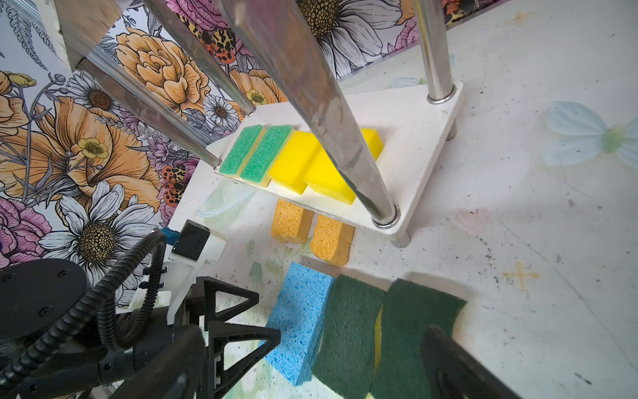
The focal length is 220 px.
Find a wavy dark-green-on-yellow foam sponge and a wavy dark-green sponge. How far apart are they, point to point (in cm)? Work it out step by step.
Wavy dark-green-on-yellow foam sponge: at (342, 369), depth: about 23.8 cm
Wavy dark-green sponge: at (417, 306), depth: about 22.4 cm
Difference in the image plane: about 10.0 cm
Depth difference = 23.8 - 22.4 = 1.4 cm
Distance = sqrt(difference in the image plane^2 + depth difference^2) = sqrt(10.0^2 + 1.4^2) = 10.1 cm
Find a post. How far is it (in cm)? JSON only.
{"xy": [269, 24], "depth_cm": 10.1}
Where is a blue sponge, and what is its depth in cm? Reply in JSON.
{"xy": [297, 312], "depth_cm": 29.0}
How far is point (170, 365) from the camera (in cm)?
7.2
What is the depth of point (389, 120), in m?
0.300
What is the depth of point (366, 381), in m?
0.222
